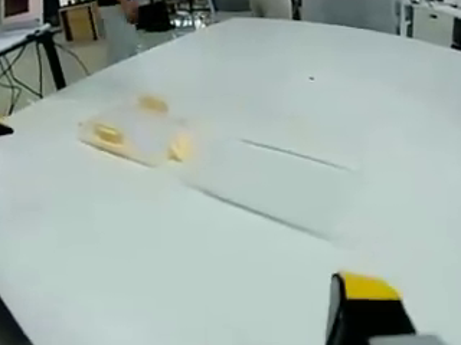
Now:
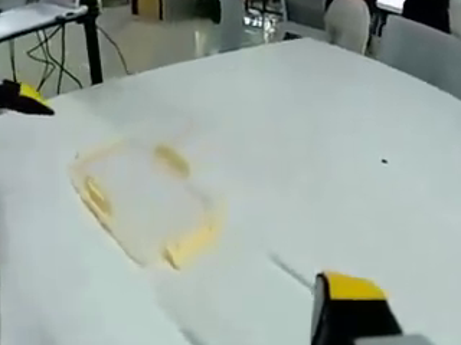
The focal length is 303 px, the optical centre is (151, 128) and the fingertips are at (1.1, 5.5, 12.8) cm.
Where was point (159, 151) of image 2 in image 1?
[142, 102]
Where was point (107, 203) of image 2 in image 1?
[119, 135]
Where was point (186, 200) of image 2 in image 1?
[170, 126]
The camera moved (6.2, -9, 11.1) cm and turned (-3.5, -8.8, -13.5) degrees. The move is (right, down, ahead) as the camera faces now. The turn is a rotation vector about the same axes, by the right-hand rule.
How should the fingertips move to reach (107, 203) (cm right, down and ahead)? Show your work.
In image 1: (119, 135)
Lens distortion: small
With the camera's turn undone = (119, 135) rotated by (3.5, 8.8, 13.5) degrees = (167, 114)
Disparity in y = 114 − 203 = -89 px
Pixels from centre = 114 − 128 = -14 px
Depth = (focal length × move down − pixels from centre × move ahead) / disparity = (303 × (-9) − (-14) × 11.1) / (-89) = (-2727 − (-155.4)) / (-89) = -2571.6 / (-89) = 28.9 cm
Right of the camera ≈ -4.3 cm
Down from the camera ≈ 7.4 cm
Offset = (right, down, depth) − fingertips = (-4.3, 7.4, 28.9) − (1.1, 5.5, 12.8) = (-5.4, 1.9, 16.1) cm
Between the fingers? no
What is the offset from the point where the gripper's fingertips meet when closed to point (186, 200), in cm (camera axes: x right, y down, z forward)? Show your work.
In image 1: (170, 126)
Lens distortion: small
With the camera's turn undone = (170, 126) rotated by (3.5, 8.8, 13.5) degrees = (219, 118)
Disparity in y = 118 − 200 = -82 px
Pixels from centre = 118 − 128 = -10 px
Depth = (focal length × move down − pixels from centre × move ahead) / disparity = (303 × (-9) − (-10) × 11.1) / (-82) = (-2727 − (-111)) / (-82) = -2616 / (-82) = 31.9 cm
Right of the camera ≈ 3.8 cm
Down from the camera ≈ 7.8 cm
Offset = (right, down, depth) − fingertips = (3.8, 7.8, 31.9) − (1.1, 5.5, 12.8) = (2.7, 2.3, 19.1) cm
Between the fingers? no
